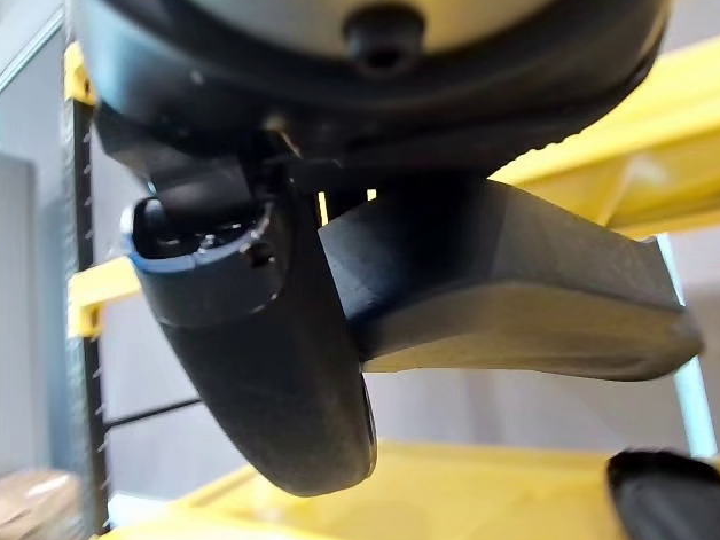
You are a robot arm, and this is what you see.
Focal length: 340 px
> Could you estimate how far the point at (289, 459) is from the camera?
about 3.3 inches
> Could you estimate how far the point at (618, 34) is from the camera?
about 2.1 inches
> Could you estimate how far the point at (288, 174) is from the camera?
about 2.6 inches
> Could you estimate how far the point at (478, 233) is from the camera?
about 3.4 inches
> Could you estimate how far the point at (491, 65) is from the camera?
about 2.0 inches
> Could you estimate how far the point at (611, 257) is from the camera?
about 5.1 inches
